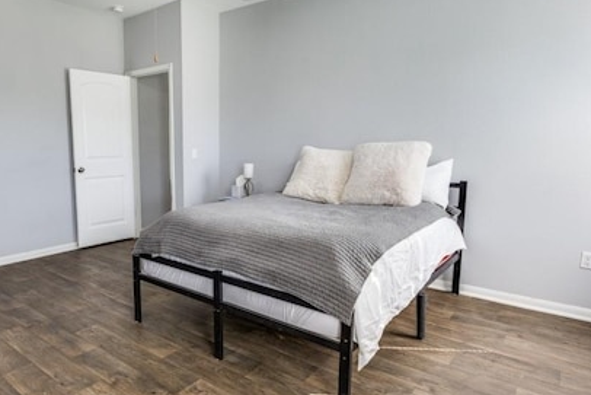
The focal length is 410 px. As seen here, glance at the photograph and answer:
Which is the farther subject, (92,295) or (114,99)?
(114,99)

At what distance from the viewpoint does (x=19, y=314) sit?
2609mm

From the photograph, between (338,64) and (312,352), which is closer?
(312,352)

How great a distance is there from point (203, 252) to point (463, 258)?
87.5 inches

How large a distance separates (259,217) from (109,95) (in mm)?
2995

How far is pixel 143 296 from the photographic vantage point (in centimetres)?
308

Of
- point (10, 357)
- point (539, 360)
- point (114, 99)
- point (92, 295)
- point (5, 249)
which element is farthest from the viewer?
point (114, 99)

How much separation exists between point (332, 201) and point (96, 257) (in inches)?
101

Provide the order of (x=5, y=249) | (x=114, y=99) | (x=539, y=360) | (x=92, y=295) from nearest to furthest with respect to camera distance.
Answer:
(x=539, y=360) → (x=92, y=295) → (x=5, y=249) → (x=114, y=99)

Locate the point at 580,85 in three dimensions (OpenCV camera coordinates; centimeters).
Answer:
(182, -73, 303)

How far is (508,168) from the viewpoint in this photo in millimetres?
3272

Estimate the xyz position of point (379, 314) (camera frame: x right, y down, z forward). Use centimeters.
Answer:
(37, 54, 199)

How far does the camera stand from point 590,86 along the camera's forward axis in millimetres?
3002

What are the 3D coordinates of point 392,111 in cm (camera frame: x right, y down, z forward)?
(78, -73, 365)

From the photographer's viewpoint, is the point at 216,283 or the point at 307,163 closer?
the point at 216,283

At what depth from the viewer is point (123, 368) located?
2.08 meters

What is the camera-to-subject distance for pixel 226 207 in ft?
9.13

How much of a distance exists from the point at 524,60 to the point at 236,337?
2.73 metres

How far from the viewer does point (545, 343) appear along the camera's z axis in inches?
108

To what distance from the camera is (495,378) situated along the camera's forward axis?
7.58 ft

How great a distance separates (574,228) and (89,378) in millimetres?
3230

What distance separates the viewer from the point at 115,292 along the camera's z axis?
3.11 meters

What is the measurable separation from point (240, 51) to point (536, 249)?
323 cm
